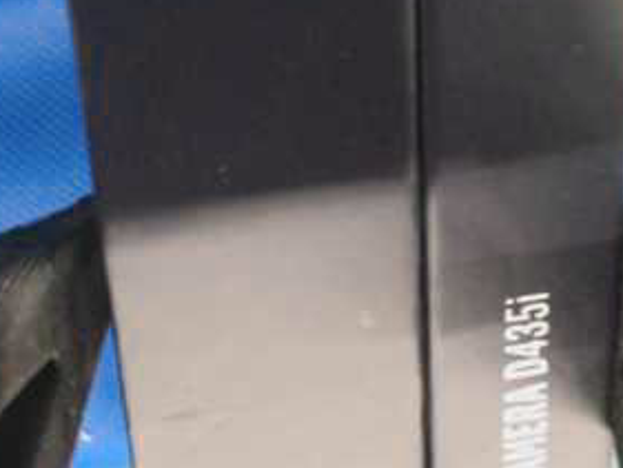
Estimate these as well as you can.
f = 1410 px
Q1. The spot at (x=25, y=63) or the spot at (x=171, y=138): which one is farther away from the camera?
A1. The spot at (x=25, y=63).

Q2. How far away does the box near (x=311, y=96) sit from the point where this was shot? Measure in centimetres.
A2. About 13.1 centimetres.

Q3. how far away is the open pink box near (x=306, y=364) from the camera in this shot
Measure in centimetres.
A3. I can't find the open pink box in this picture.

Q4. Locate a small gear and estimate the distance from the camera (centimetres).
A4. I can't tell, because I don't see any small gear.

